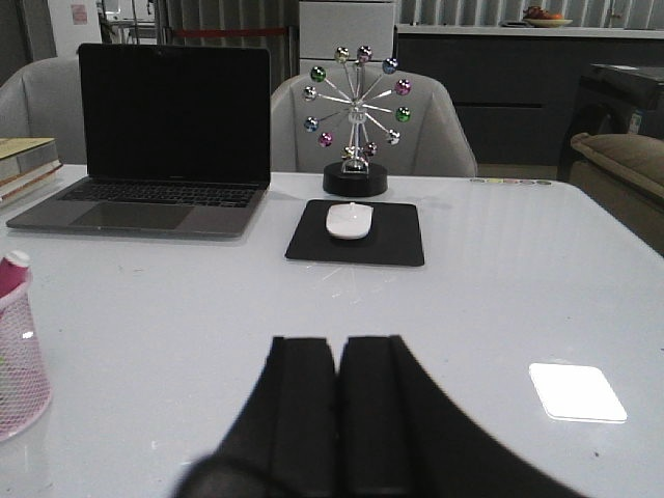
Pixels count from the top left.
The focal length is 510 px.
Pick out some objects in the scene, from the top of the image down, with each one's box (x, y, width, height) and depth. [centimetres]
- gray laptop: [7, 44, 264, 193]; 81.6 cm
- colorful ball kinetic sculpture: [302, 46, 109, 151]; 79.6 cm
- gray chair: [0, 56, 86, 108]; 116.8 cm
- gray chair: [271, 66, 206, 110]; 97.5 cm
- brown cushion: [571, 133, 93, 66]; 134.5 cm
- book: [0, 160, 62, 48]; 75.2 cm
- black mouse pad: [285, 199, 139, 68]; 65.7 cm
- white computer mouse: [326, 202, 48, 38]; 64.8 cm
- white square paper: [529, 363, 98, 60]; 39.0 cm

